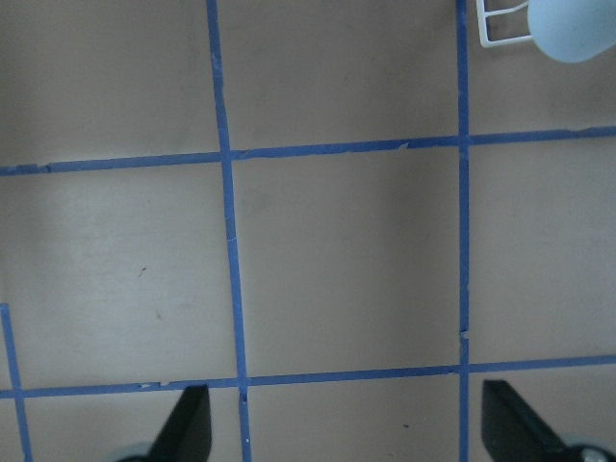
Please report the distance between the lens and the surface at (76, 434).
Approx. 19.4 inches.

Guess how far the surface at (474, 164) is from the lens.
Approx. 17.6 inches.

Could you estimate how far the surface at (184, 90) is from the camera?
Approx. 17.1 inches.

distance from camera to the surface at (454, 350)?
Approx. 19.0 inches.

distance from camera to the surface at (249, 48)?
Approx. 16.9 inches.

